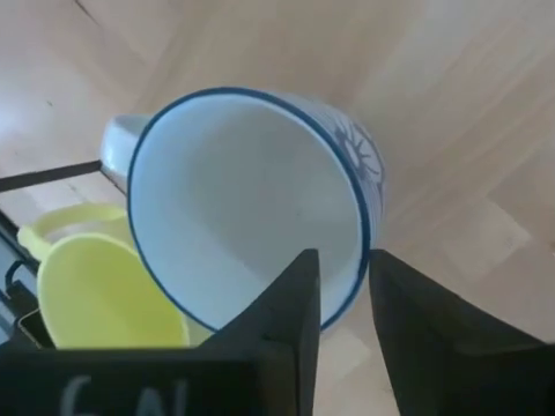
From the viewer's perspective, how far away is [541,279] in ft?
0.72

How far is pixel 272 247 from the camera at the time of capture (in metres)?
0.14

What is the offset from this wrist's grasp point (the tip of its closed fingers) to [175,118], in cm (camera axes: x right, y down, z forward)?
(-5.4, -4.7, 1.6)

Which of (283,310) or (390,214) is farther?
(390,214)

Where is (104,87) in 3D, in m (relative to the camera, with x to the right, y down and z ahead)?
(-0.139, -0.098, 0.316)

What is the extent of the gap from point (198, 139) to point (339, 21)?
115mm

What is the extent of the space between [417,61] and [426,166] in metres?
0.05

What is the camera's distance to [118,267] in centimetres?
20.4

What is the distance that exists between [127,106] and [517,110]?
0.908 feet

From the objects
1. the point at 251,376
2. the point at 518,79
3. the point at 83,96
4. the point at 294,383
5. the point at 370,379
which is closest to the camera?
the point at 251,376

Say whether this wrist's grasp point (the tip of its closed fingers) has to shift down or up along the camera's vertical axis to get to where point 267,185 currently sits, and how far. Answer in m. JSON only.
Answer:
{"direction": "up", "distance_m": 0.027}

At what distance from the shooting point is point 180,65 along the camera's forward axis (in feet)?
0.77

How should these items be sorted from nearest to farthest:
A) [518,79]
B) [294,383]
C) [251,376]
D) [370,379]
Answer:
[251,376]
[294,383]
[518,79]
[370,379]

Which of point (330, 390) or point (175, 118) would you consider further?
point (330, 390)

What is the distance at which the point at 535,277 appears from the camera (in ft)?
0.72

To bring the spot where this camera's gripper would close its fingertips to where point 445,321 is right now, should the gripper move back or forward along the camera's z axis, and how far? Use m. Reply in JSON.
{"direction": "back", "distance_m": 0.046}

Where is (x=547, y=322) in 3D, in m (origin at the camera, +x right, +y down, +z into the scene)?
(0.173, 0.074, 0.222)

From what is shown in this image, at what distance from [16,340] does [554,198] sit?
438 millimetres

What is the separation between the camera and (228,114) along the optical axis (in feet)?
0.41

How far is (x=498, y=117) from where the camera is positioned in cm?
17.5

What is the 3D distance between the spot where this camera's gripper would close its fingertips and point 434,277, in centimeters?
16.5

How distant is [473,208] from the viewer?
0.23 m

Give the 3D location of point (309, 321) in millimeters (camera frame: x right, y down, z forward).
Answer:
(7, 23, 74)

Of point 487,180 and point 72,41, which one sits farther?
point 72,41

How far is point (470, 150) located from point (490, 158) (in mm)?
11

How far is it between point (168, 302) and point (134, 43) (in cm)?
20.2

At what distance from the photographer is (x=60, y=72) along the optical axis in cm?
33.0
